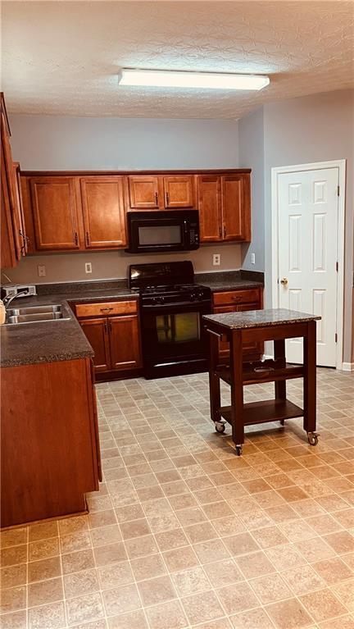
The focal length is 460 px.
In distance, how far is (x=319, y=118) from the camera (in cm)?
440

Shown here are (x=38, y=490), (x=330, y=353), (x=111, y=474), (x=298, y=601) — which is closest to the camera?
(x=298, y=601)

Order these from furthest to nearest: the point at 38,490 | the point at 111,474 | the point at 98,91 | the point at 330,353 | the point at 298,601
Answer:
the point at 330,353 → the point at 98,91 → the point at 111,474 → the point at 38,490 → the point at 298,601

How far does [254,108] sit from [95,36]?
2.39m

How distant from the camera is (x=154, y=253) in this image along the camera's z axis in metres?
5.18

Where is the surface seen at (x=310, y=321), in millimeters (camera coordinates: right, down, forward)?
(860, 42, 2973)

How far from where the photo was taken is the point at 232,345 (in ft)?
9.43

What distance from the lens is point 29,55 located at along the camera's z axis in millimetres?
3021

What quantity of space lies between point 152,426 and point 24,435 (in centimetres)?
139

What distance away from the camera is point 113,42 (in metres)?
2.89

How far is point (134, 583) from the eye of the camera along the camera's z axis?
193 centimetres

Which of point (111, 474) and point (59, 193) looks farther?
point (59, 193)

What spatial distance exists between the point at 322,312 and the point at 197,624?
3476mm

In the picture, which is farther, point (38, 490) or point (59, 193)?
point (59, 193)

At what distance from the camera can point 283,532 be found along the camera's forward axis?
7.23 ft

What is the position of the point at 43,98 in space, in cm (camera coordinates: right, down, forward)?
(-116, -188, 402)

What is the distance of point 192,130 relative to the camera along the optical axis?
201 inches

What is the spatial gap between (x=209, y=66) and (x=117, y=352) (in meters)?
2.65

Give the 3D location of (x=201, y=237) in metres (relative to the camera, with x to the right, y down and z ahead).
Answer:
(0.27, -0.85, 5.07)

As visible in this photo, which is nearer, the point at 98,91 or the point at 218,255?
the point at 98,91

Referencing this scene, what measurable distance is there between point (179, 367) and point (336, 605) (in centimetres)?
308

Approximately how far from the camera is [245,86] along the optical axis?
3775 millimetres

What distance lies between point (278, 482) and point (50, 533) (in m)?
1.27
